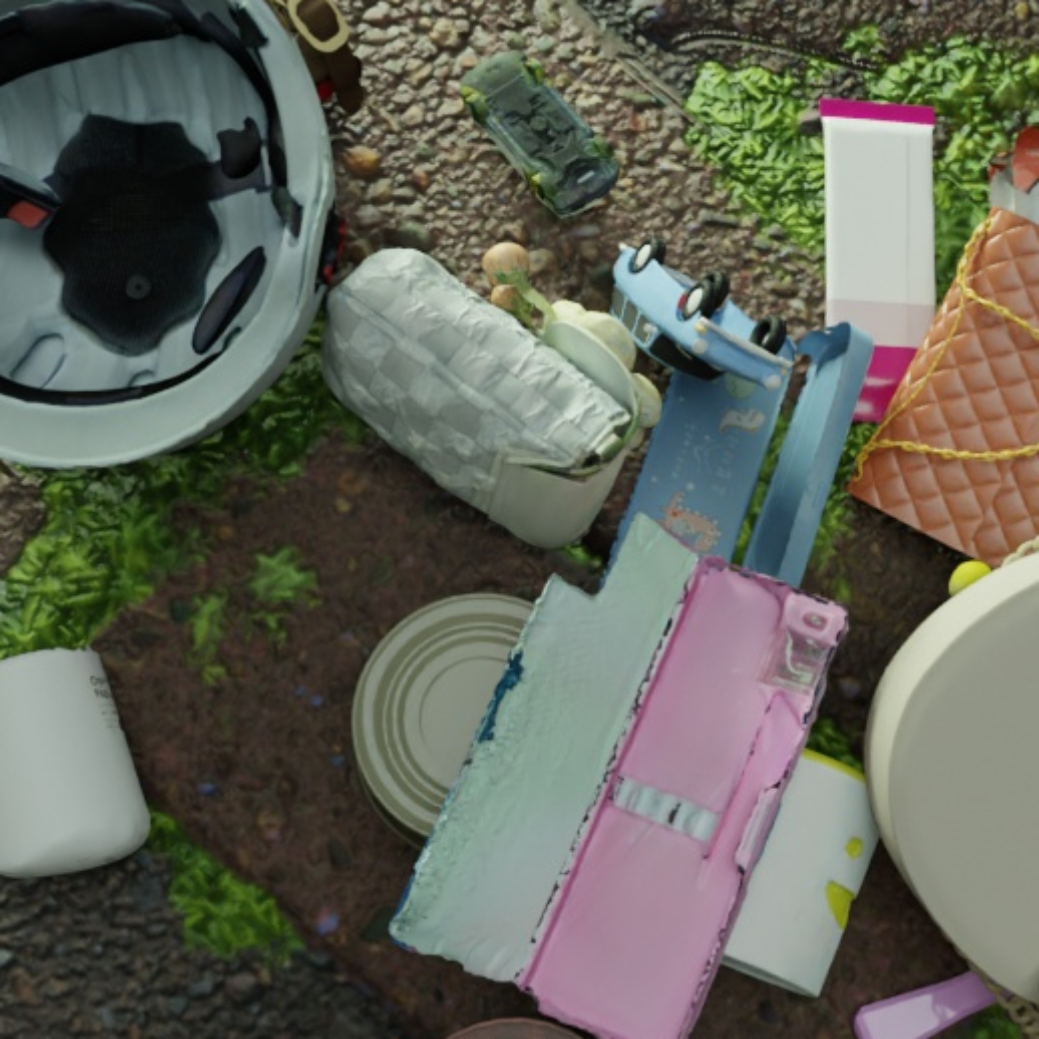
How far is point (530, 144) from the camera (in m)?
1.016
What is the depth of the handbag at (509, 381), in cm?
95.4
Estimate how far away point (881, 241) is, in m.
1.041
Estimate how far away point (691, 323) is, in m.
0.933
